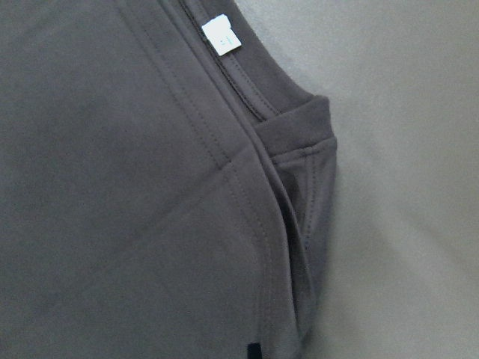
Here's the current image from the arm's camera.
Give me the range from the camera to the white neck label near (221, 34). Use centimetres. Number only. 17.2
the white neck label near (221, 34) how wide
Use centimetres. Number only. 1.2
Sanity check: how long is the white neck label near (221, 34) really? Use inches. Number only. 0.8
